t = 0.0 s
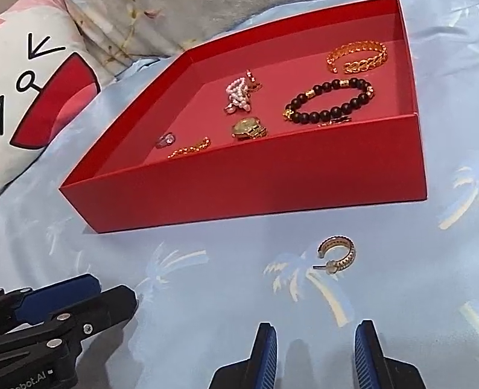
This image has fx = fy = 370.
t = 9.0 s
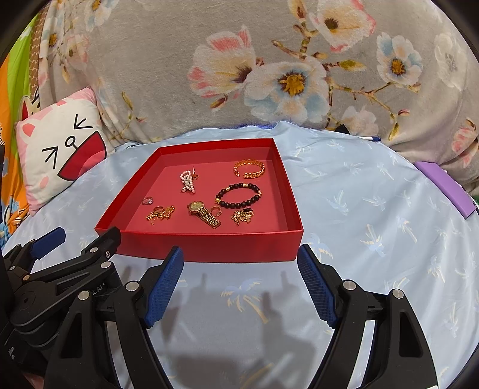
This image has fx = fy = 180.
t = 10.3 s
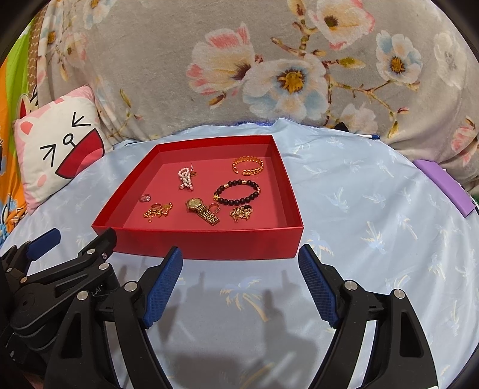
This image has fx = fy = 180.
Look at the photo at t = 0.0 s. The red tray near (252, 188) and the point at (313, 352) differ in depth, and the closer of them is the point at (313, 352).
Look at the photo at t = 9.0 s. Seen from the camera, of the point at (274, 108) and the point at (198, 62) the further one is the point at (274, 108).
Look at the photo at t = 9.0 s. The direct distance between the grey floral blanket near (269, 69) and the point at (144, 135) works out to seventeen inches.
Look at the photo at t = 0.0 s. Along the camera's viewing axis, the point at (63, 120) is twenty-three inches out.
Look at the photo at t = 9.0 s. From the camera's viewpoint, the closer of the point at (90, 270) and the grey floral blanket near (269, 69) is the point at (90, 270).
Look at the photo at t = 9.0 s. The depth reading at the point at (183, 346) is five inches.
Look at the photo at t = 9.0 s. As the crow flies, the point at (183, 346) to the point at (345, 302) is six inches.
